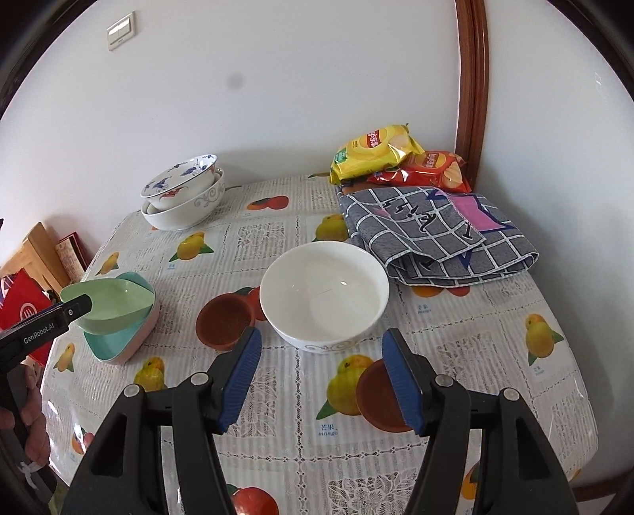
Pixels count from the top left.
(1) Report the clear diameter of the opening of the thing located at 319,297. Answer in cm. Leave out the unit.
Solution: 11
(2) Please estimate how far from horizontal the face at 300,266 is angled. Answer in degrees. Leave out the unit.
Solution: 55
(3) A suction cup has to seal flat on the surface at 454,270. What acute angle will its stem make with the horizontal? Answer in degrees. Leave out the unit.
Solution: 82
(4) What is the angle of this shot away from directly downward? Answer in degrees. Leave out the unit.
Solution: 47
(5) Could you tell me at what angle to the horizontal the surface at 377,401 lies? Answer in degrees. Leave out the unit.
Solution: 27
